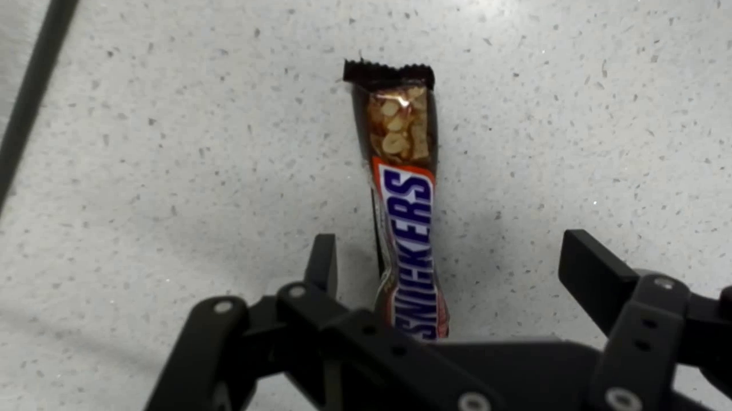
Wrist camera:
Prompt: How much depth separates pixel <354, 47> from pixel <700, 150> (centimetres)? Format: JSON
Response: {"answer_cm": 2.9}

Prompt: Now find how far pixel <444, 19> is from pixel <354, 47>. Answer in centimetres. Format: JSON
Response: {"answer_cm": 3.7}

Prompt: Tell me: pixel <531, 276> or pixel <444, 19>, which is nearer the camera? Format: JSON
Response: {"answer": "pixel <444, 19>"}

Prompt: Could you tell me how far apart pixel <379, 69> and pixel <531, 276> really are (centimetres)? Format: JSON
Response: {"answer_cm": 12.5}

